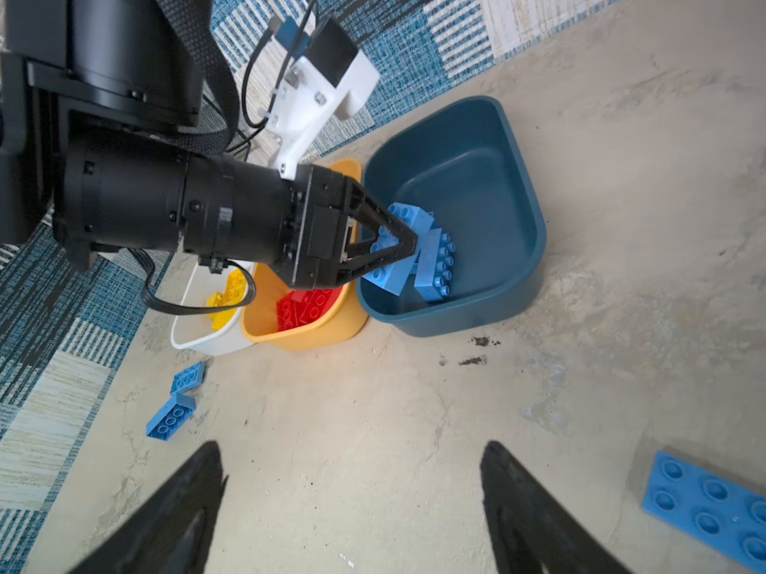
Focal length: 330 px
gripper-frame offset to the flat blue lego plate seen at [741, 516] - Right 19 cm, then down 8 cm, then forward 4 cm.
